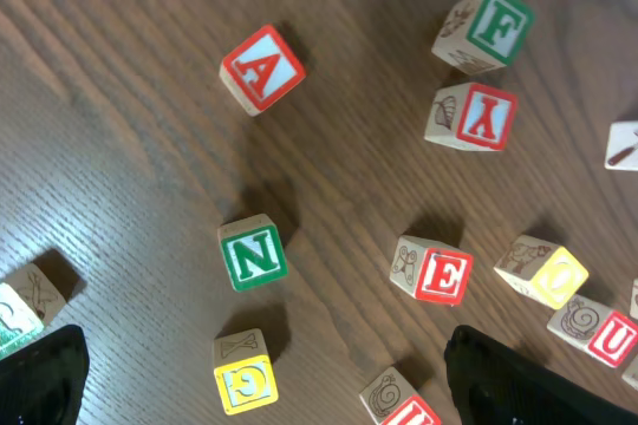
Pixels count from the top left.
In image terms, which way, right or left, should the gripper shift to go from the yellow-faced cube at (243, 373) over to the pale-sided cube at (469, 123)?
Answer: right
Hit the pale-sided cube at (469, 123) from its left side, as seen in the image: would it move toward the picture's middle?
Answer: no
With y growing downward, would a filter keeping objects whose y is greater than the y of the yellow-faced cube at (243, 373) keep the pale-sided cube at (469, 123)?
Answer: no
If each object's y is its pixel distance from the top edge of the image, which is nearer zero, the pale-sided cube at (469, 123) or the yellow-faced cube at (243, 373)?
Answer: the pale-sided cube
